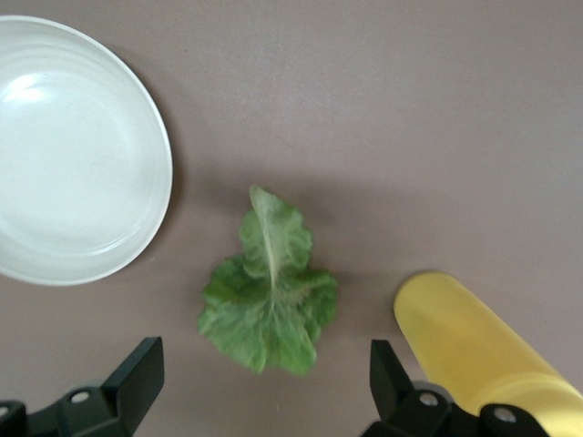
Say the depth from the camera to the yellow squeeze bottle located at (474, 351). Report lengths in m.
~0.205 meters
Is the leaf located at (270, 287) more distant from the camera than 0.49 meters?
nope
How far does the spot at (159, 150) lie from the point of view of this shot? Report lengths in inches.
~10.7 inches
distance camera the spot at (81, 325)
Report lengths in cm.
~32.4 centimeters
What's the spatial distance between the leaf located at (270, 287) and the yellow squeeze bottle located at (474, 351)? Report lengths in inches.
~6.2 inches
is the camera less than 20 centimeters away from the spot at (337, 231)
nope
